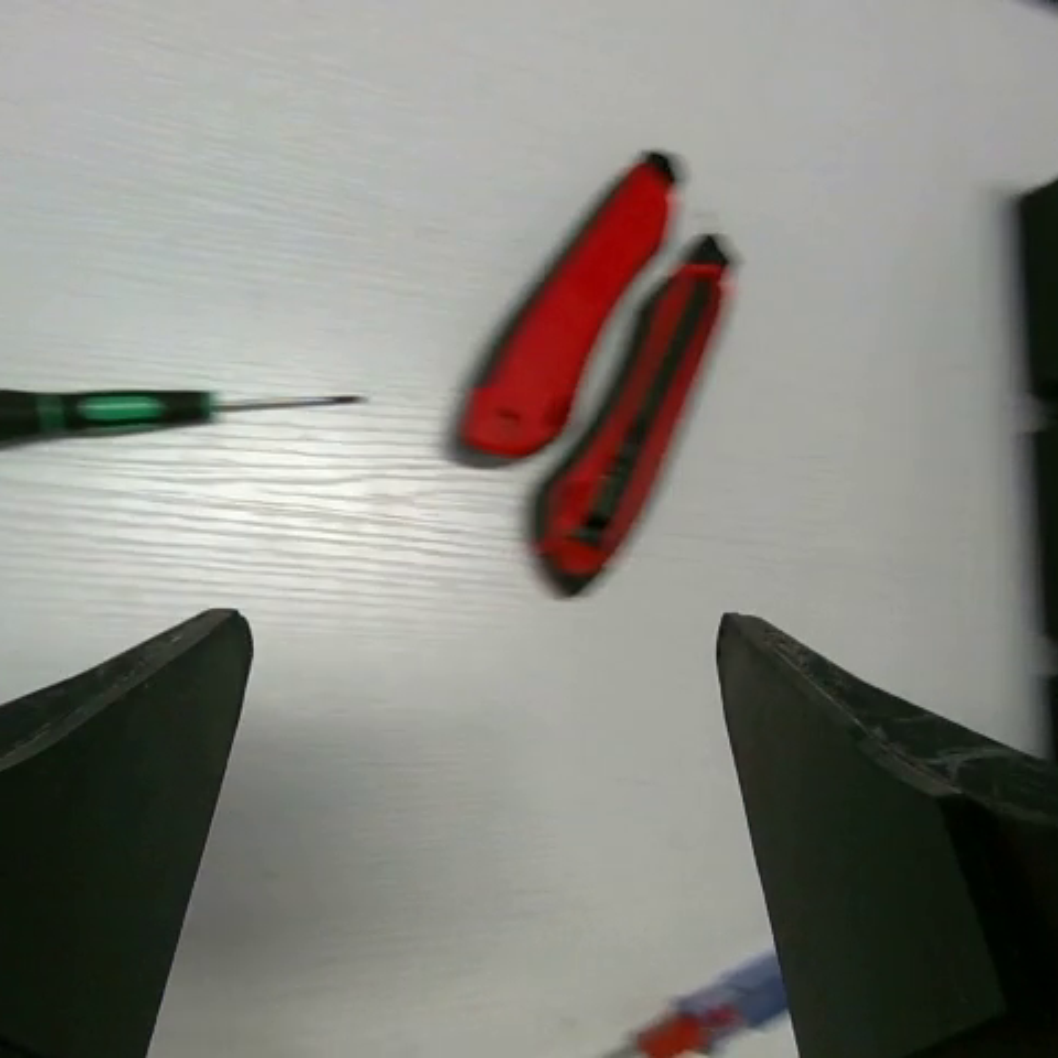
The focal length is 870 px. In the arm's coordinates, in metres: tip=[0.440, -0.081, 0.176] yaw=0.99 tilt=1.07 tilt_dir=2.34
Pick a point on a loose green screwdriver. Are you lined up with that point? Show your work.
Loose green screwdriver: pixel (87, 408)
Where the gripper would land if it went straight down: (324, 647)
Gap right in the image ≈ -0.079 m
Gap up in the image ≈ 0.073 m
Image right, in the arm's axes = (cos(yaw), sin(yaw)) = (cos(0.99), sin(0.99)) = (0.549, 0.836)
Image up, in the arm's axes = (-sin(yaw), cos(yaw)) = (-0.836, 0.549)
Move = gap right × image right + gap up × image up = -0.079 × (0.549, 0.836) + 0.073 × (-0.836, 0.549) = (-0.104, -0.026) m
Goal = tip + move = (0.440, -0.081) + (-0.104, -0.026) = (0.336, -0.107) m
Distance to move = √((-0.104)² + (-0.026)²) = 0.107 m
Lined up (within 0.02 m)? 0.107 ≥ 0.02, so no
